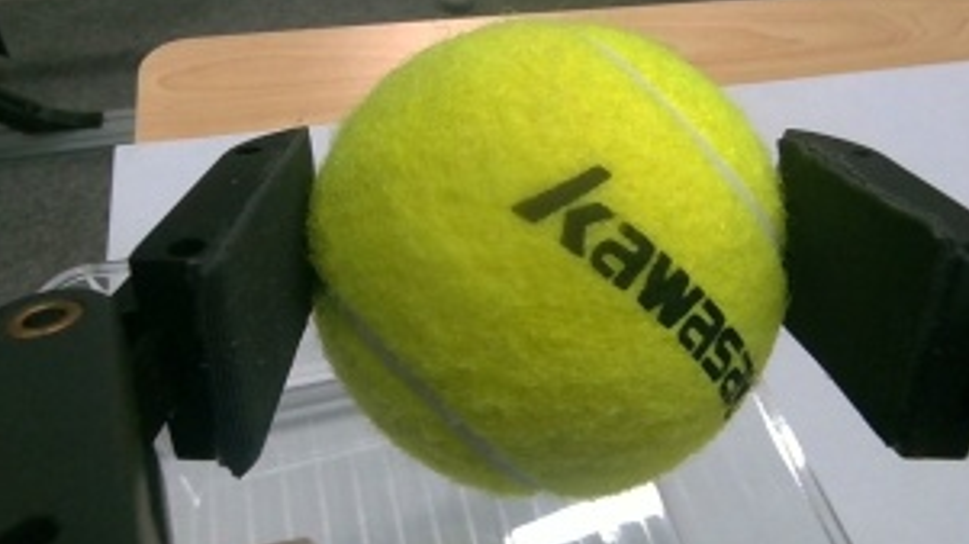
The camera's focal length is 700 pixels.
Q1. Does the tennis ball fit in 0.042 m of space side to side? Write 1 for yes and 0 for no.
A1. 0

